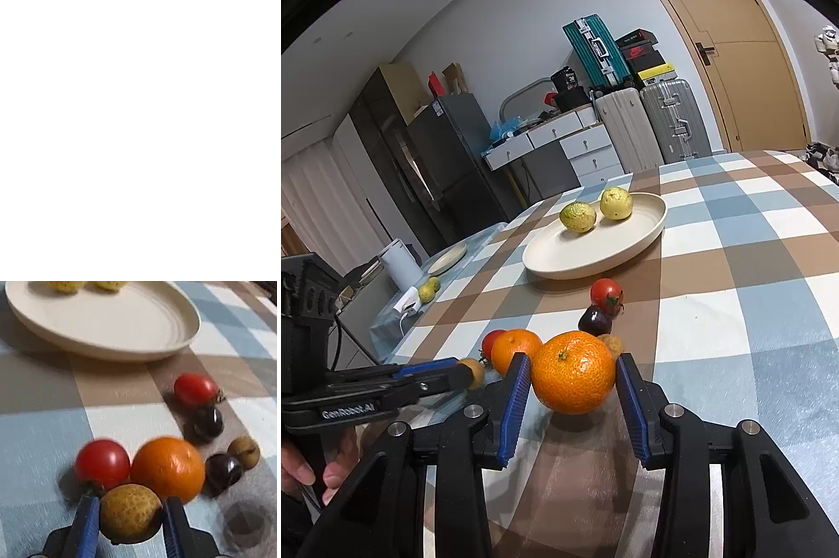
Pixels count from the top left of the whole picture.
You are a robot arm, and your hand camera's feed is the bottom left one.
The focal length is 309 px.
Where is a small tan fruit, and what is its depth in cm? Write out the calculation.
Location: (130, 513)
Opposite edges: (131, 483), (131, 544)
Size in the image = 544 - 483 = 61 px
Physical size ≈ 2.6 cm
Depth = focal length × physical size / size in the image = 309 × 2.6 / 61 = 13.2 cm
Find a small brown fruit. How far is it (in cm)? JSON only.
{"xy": [245, 452], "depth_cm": 20.0}
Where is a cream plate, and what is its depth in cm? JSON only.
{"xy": [119, 322], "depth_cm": 29.6}
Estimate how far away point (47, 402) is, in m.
0.207
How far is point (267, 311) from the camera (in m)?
0.486
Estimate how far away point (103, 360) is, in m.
0.254
